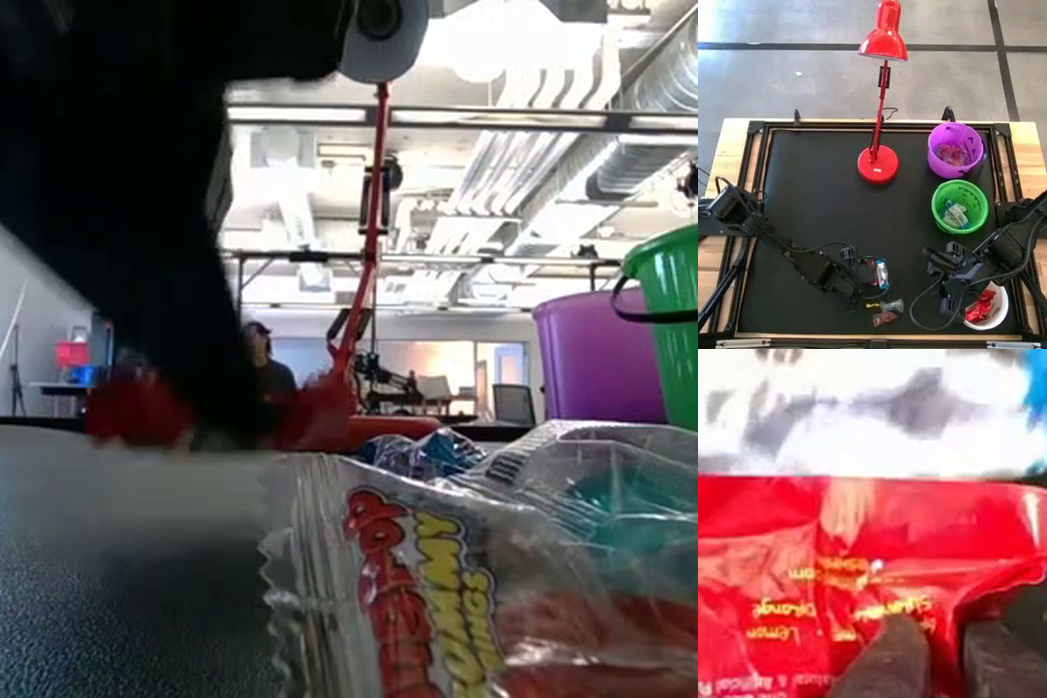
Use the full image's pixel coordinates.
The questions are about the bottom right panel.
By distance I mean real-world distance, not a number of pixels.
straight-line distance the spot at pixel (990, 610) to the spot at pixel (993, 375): 1.7 in
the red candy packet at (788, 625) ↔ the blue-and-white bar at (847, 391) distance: 1.7 in
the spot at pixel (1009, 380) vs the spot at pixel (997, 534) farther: the spot at pixel (1009, 380)
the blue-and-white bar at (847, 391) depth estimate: 4.9 in
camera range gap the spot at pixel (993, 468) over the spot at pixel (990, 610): 1.0 in
